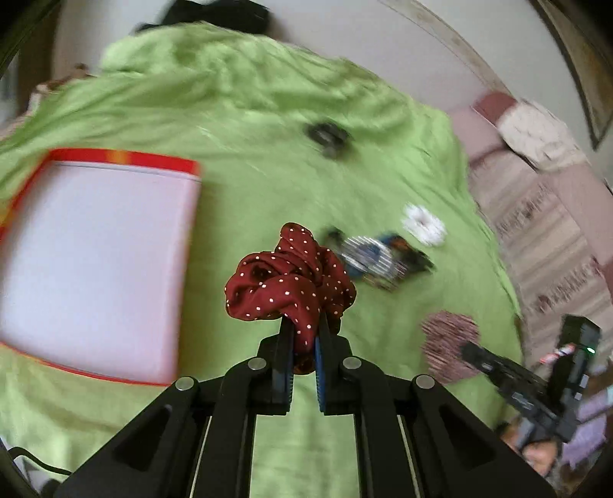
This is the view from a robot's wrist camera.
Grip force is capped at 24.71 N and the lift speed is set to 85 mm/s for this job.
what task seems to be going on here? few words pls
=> Picking up hair scrunchies
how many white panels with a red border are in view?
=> There is one.
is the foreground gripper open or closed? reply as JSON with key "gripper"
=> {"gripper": "closed"}
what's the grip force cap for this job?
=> The grip force cap is 24.71 N.
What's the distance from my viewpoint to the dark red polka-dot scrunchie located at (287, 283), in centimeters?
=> 10.5
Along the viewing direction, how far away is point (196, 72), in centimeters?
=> 36.1
